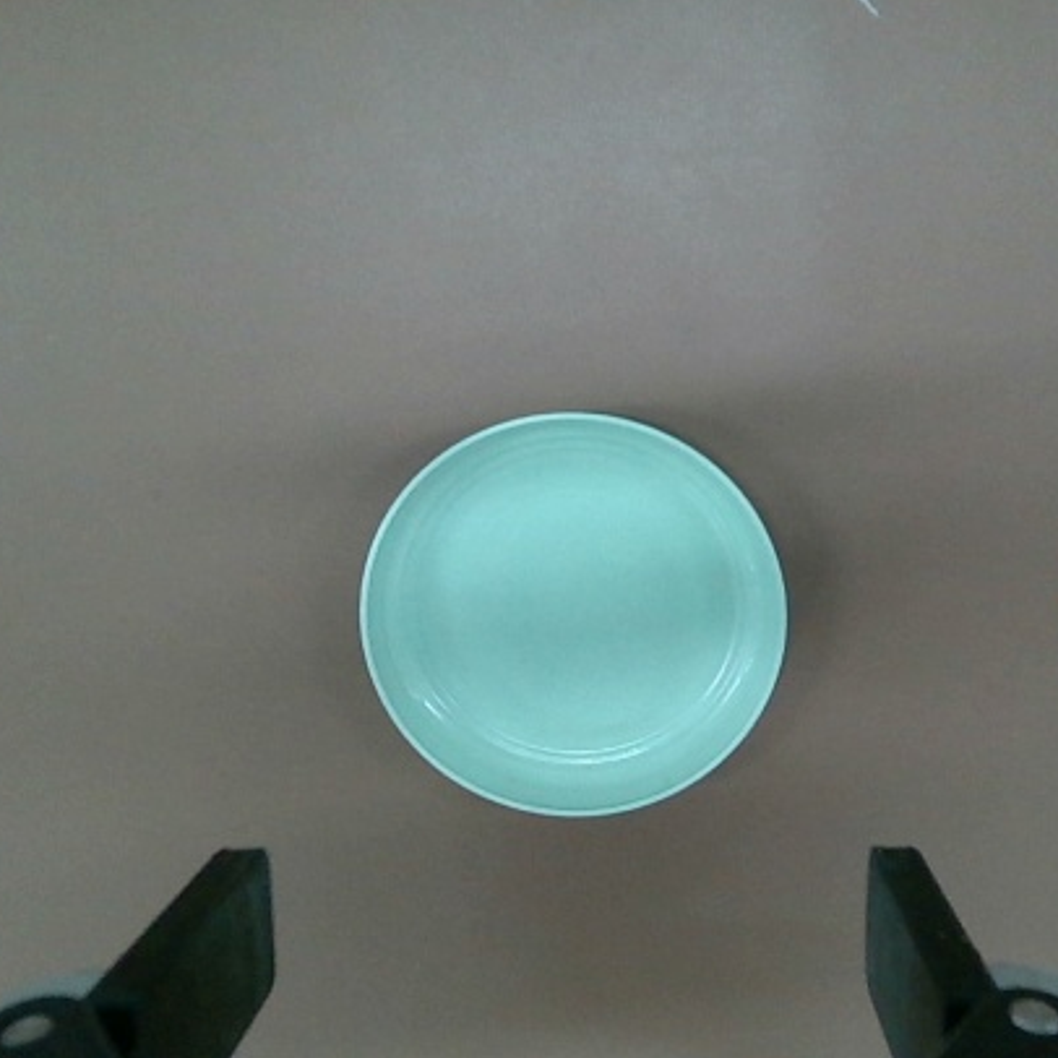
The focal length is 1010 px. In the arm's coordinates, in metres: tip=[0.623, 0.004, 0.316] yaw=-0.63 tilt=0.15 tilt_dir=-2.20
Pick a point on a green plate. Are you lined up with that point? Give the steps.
Green plate: pixel (571, 582)
Where the gripper would land: (613, 461)
Gap right in the image ≈ -0.021 m
Gap up in the image ≈ -0.060 m
Image right, in the arm's axes = (cos(yaw), sin(yaw)) = (cos(-0.63), sin(-0.63)) = (0.808, -0.589)
Image up, in the arm's axes = (-sin(yaw), cos(yaw)) = (0.589, 0.808)
Move = gap right · image right + gap up · image up = -0.021 · (0.808, -0.589) + (-0.060) · (0.589, 0.808) = (-0.052, -0.036) m
Goal = tip + move = (0.623, 0.004) + (-0.052, -0.036) = (0.571, -0.032) m
Length of the move = √((-0.052)² + (-0.036)²) = 0.063 m
Lined up (within 0.02 m)? 0.063 ≥ 0.02, so no
